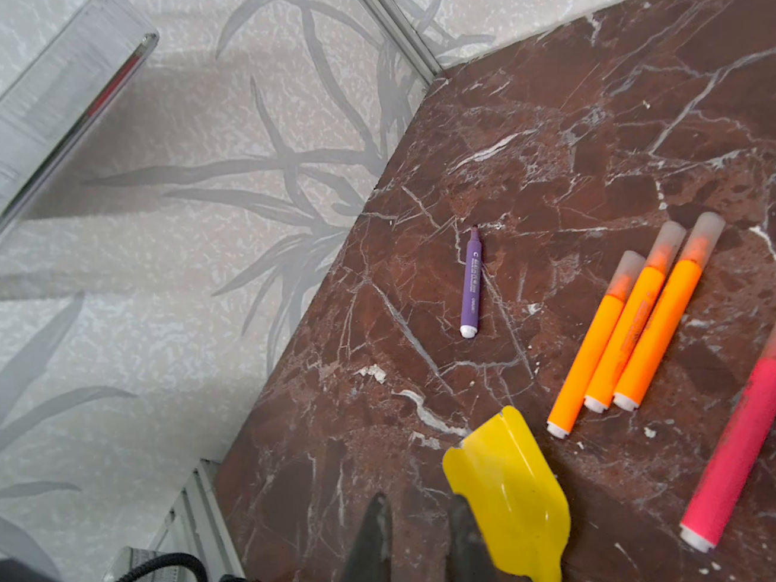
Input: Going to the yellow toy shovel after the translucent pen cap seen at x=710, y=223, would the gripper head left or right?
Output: left
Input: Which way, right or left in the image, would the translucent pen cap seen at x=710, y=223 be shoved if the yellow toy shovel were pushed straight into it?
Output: right
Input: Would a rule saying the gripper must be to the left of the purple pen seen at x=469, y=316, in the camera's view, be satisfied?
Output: yes
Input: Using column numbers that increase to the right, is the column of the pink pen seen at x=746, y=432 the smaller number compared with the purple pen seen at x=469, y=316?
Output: no
